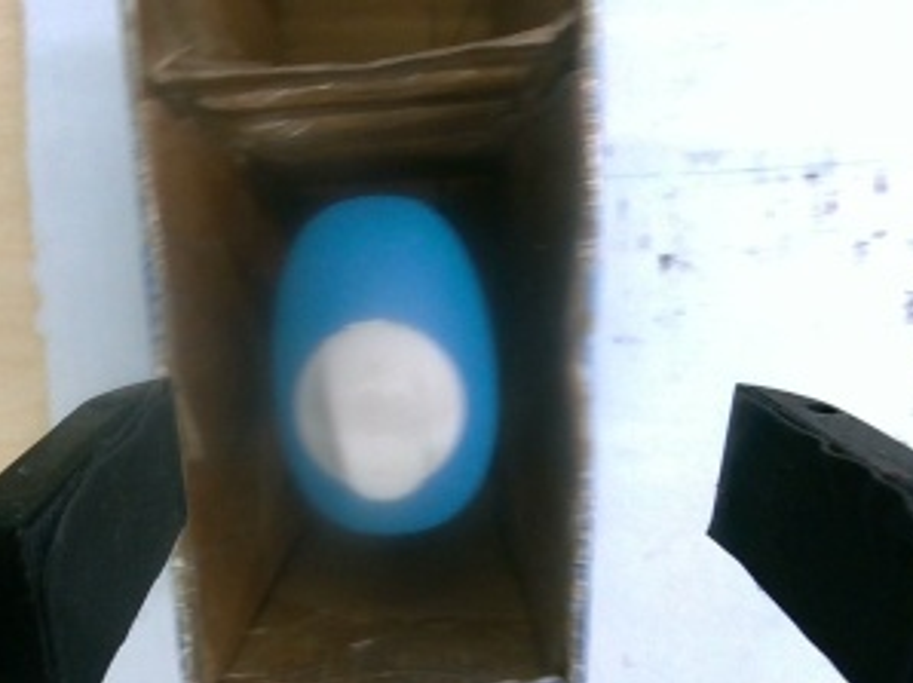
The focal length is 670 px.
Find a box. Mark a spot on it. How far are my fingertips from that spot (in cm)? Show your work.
Where the fingertips would meet: pixel (437, 412), depth ≈ 11.4 cm
Box: pixel (320, 99), depth ≈ 18.4 cm
Forward = object depth − fingertip depth = 18.4 − 11.4 = 7.0 cm
Right of the fingertips ≈ -2.6 cm
Down from the fingertips ≈ -8.2 cm
Distance = √(forward² + right² + down²) = √(7.0² + (-2.6)² + (-8.2)²) = 11.1 cm
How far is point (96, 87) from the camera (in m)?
0.321
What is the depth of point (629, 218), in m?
0.310
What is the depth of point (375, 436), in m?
0.121
